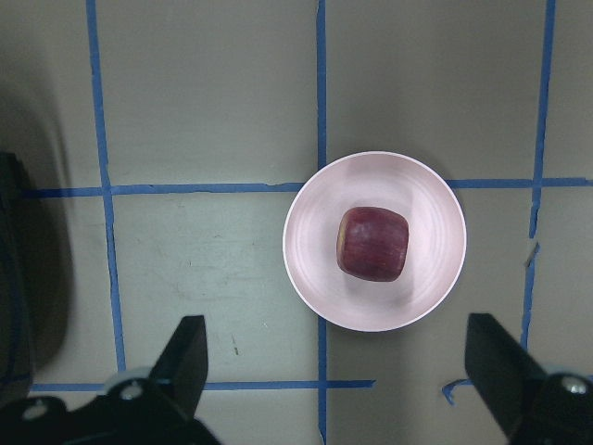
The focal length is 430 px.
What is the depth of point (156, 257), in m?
0.493
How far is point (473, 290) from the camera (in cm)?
50.2
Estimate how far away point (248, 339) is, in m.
0.510
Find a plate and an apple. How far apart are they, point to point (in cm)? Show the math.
Plate: pixel (385, 180), depth ≈ 47.3 cm
Apple: pixel (373, 234), depth ≈ 41.0 cm
Offset in the image plane ≈ 6.1 cm
Depth offset = 47.3 - 41.0 = 6.3 cm
Total distance = √(offset in the image plane² + depth offset²) = √(6.1² + 6.3²) = 8.8 cm
